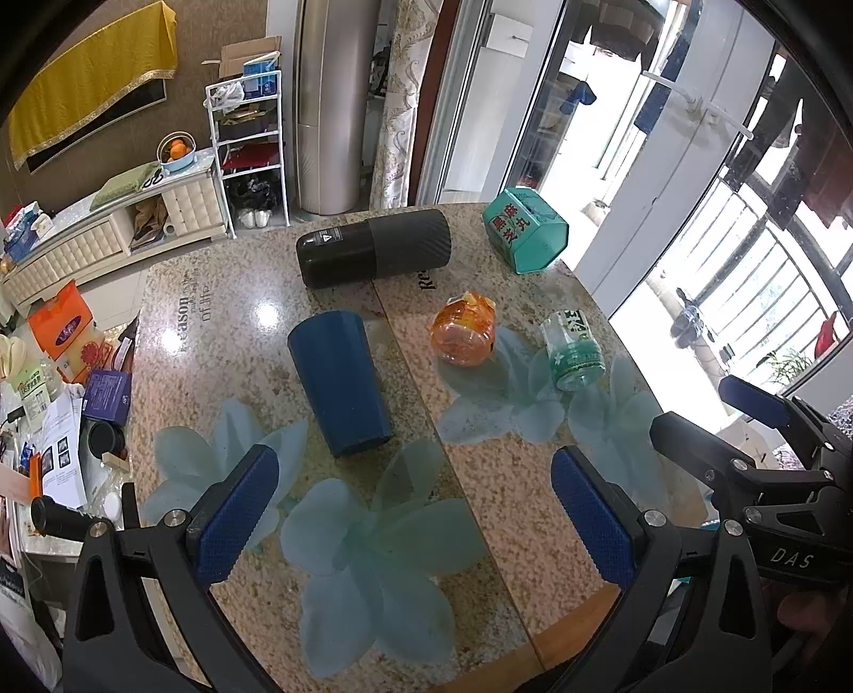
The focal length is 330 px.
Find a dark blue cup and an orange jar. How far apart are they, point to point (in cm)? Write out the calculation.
Dark blue cup: at (339, 384), depth ≈ 26.0 cm
Orange jar: at (464, 336), depth ≈ 31.5 cm
Gap across the image ≈ 11.5 cm
Depth gap = 31.5 − 26.0 = 5.5 cm
Straight-line distance = √(gap across the image² + depth gap²) = √(11.5² + 5.5²) = 12.7 cm
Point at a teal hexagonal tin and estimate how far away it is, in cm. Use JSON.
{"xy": [525, 231], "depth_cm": 39.7}
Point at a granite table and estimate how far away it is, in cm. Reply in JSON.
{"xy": [506, 501], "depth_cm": 28.8}
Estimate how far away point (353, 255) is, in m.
0.348
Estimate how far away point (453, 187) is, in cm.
167.8
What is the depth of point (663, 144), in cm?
45.0
